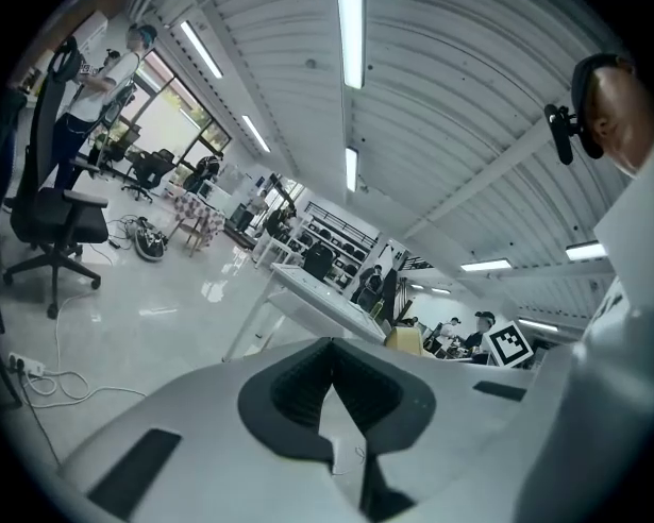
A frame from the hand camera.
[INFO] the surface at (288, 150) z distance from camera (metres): 3.80
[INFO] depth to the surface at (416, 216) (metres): 3.26
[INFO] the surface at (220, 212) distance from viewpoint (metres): 1.95
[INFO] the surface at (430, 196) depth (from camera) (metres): 2.44
